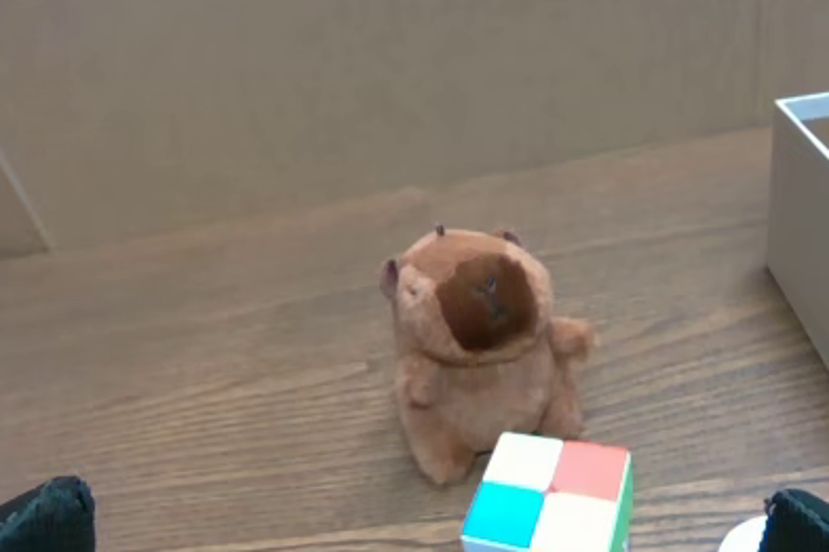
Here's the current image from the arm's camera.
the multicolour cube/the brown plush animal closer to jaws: multicolour cube
